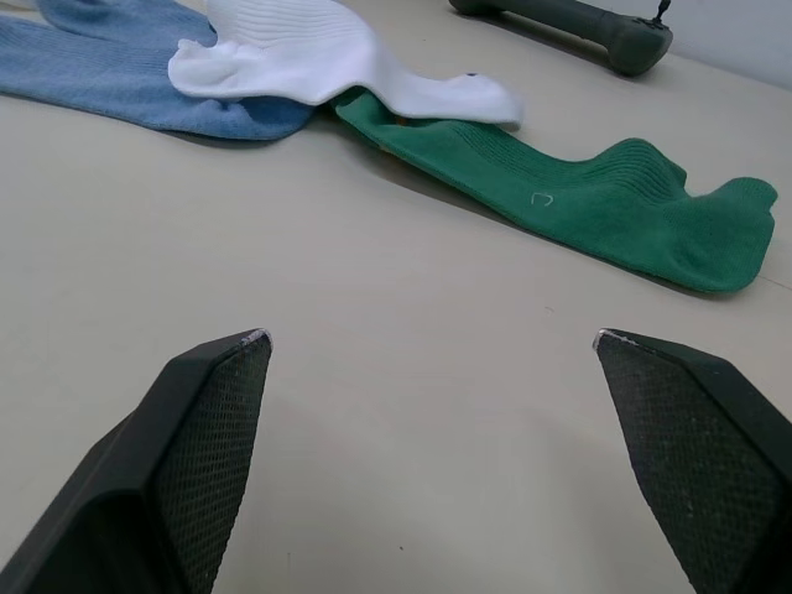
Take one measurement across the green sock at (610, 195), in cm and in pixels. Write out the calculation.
Real size: about 20.4 cm
Edges: (333, 101), (765, 248)
Size in pixels = sqrt((765 - 333)^2 + (248 - 101)^2) = 456 px
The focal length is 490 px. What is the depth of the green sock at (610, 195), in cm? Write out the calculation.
Depth = focal length * real size / size in pixels = 490 * 20.4 / 456 = 21.9 cm
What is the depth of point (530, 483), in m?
0.12
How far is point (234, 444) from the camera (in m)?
0.08
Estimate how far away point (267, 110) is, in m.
0.23
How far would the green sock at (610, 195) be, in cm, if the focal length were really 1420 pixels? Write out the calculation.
Depth = focal length * real size / size in pixels = 1420 * 20.4 / 456 = 63.5 cm
